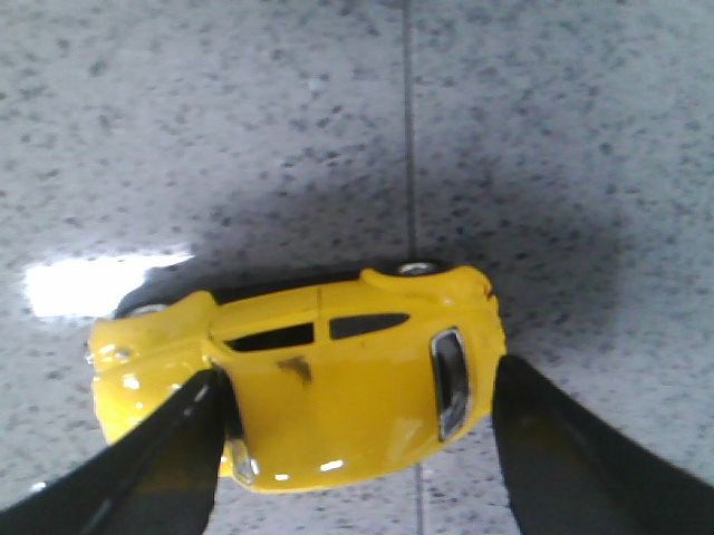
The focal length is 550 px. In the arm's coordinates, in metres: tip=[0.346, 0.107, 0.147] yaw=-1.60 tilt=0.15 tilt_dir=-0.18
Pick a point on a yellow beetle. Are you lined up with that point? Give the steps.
Yellow beetle: at (360, 373)
Going straight down, the gripper lands at: (367, 405)
Gap right in the picture: about -0.001 m
Gap up in the picture: about 0.008 m
Picture right, in the arm's axes = (cos(yaw), sin(yaw)) = (cos(-1.60), sin(-1.60)) = (-0.029, -1.000)
Picture up, in the arm's axes = (-sin(yaw), cos(yaw)) = (1.000, -0.029)
Move = gap right * picture right + gap up * picture up = -0.001 * (-0.029, -1.000) + 0.008 * (1.000, -0.029) = (0.008, 0.001) m
New position = tip + move = (0.346, 0.107) + (0.008, 0.001) = (0.354, 0.108) m
Length of the move = sqrt(0.008^2 + 0.001^2) = 0.008 m
Lined up (within 0.02 m)? 0.008 < 0.02, so yes
